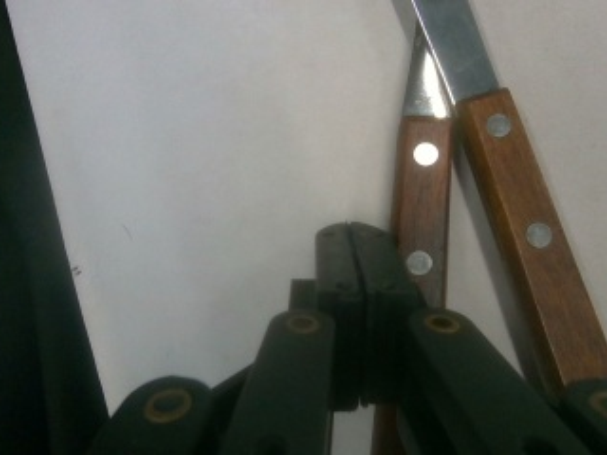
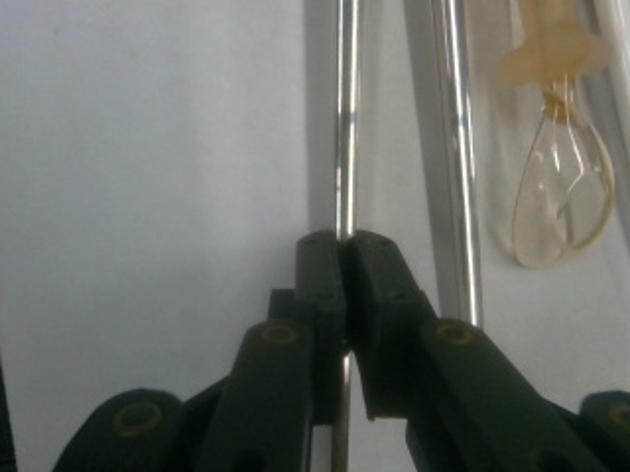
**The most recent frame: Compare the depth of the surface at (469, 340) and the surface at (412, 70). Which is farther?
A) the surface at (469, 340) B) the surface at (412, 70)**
B) the surface at (412, 70)

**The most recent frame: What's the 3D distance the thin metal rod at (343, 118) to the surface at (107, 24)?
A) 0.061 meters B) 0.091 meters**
A) 0.061 meters

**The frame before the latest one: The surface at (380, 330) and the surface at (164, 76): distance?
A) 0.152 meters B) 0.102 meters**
B) 0.102 meters

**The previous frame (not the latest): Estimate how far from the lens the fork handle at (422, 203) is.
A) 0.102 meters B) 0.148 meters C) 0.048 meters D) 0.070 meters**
A) 0.102 meters

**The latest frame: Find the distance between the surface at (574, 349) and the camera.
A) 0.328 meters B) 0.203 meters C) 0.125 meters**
C) 0.125 meters

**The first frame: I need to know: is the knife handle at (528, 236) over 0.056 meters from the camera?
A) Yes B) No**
A) Yes

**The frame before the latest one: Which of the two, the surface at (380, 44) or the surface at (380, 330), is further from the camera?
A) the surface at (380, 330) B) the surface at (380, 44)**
B) the surface at (380, 44)

